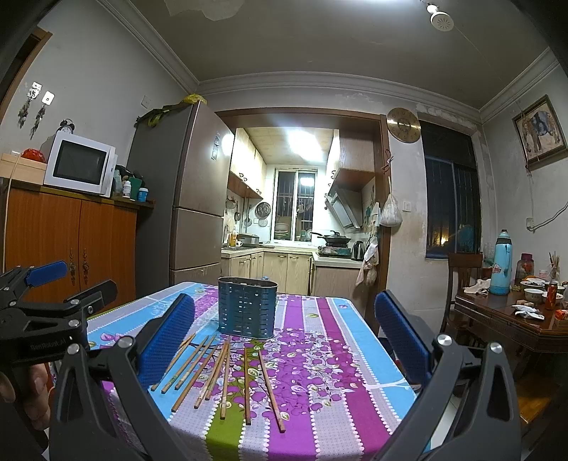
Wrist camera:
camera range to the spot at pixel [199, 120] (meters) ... 1.142
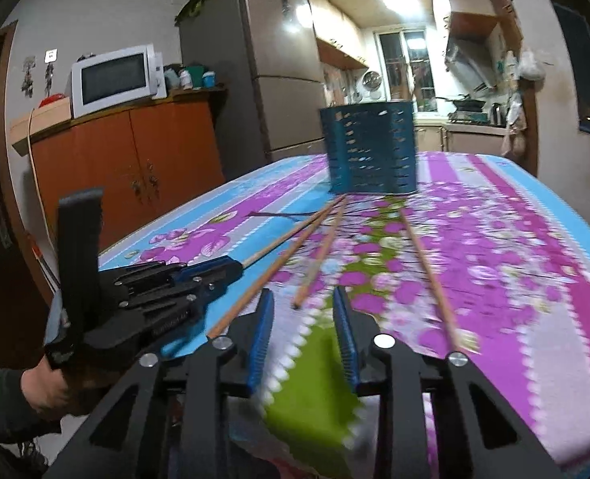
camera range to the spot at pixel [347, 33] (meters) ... 2.115
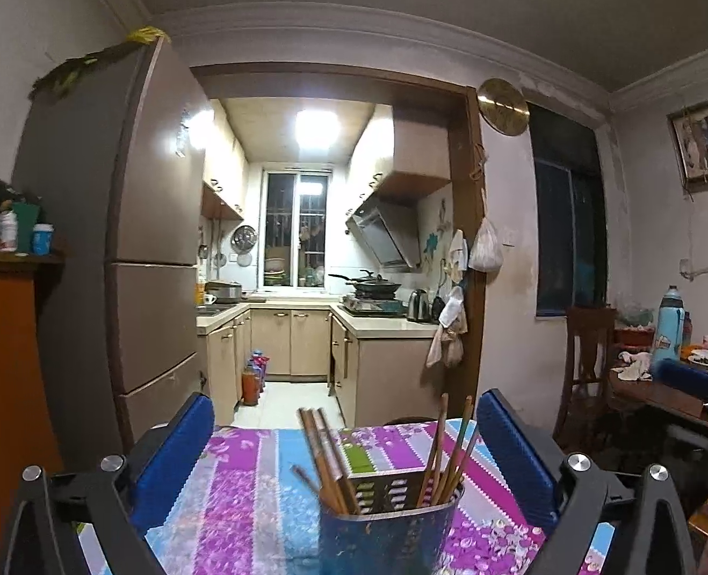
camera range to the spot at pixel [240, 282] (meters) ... 3.423
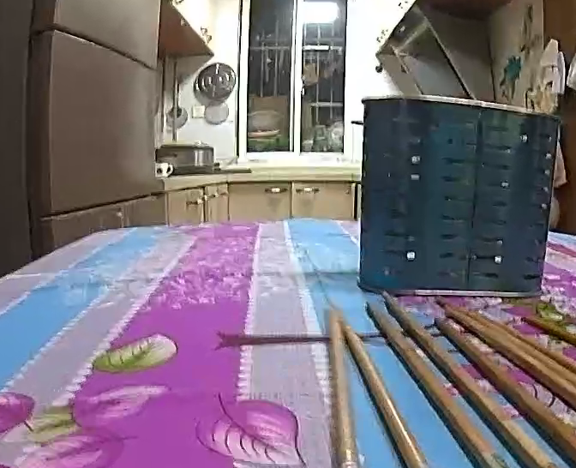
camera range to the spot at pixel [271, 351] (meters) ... 0.257
